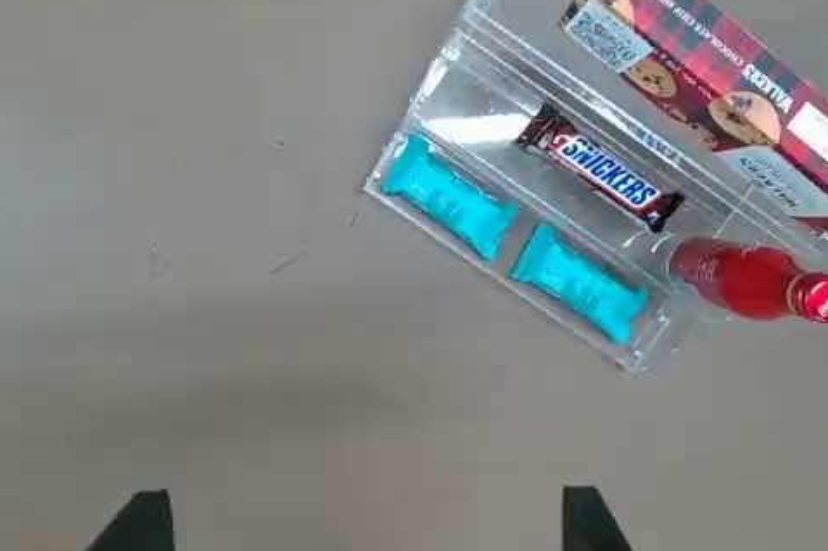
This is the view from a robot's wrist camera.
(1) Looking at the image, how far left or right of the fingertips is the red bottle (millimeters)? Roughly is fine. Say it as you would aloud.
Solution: Right by two hundred thirty-five millimetres
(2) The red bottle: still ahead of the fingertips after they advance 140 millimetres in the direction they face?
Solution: Yep
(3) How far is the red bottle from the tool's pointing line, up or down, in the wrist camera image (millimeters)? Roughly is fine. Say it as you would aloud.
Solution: Up by four millimetres
